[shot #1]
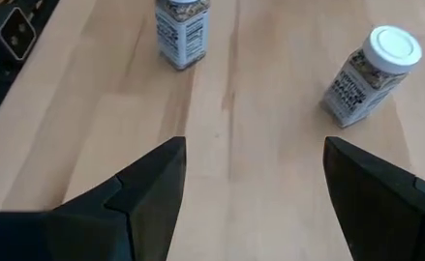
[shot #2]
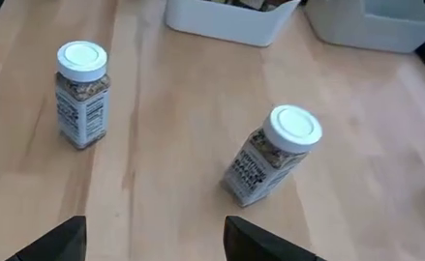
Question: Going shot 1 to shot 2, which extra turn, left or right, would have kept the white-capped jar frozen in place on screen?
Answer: Left

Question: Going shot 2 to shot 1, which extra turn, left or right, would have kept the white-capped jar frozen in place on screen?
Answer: Right

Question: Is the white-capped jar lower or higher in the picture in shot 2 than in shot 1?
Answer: Lower

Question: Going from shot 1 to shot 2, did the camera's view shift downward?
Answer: No

